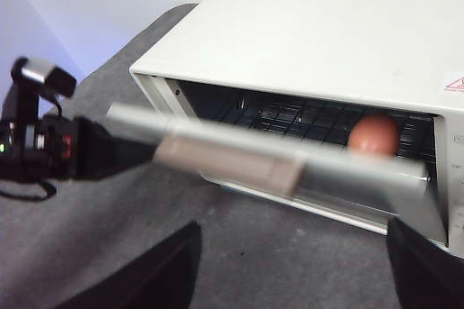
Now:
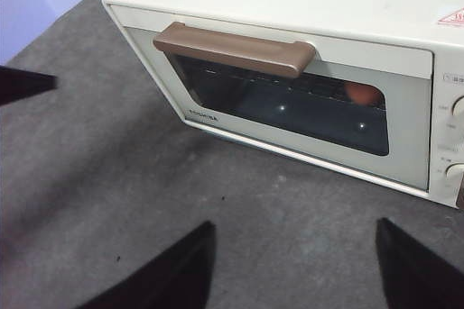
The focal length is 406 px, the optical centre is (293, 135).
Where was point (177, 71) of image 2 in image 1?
hidden
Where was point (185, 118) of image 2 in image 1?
[205, 174]
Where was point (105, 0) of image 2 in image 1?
[132, 69]
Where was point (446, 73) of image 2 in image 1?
[456, 135]
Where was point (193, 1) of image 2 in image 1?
[215, 69]
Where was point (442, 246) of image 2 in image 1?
out of view
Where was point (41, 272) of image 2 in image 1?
out of view
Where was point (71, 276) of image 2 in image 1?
out of view
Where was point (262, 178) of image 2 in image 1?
[280, 233]
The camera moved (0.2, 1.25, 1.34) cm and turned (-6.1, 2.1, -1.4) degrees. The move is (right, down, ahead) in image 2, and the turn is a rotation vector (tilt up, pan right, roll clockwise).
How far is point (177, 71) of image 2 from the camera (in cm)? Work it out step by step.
Match in image 1: hidden, so can't triangulate
Depth ≈ 41.6 cm
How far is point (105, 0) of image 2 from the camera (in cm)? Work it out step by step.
Match in image 1: (132, 69)
Lens distortion: small
Without the rotation = (132, 69) rotated by (6.1, -2.1, 1.4) degrees = (113, 18)
Parallax in y = 18 - 0 = 18 px
Pixels from centre = 18 - 135 = -117 px
Depth = (focal length × move down - pixels from centre × move ahead) / parallax = (406 × 1.25 - (-117) × 1.34) / 18 = (507.5 - (-156.78)) / 18 = 664.28 / 18 = 36.9 cm
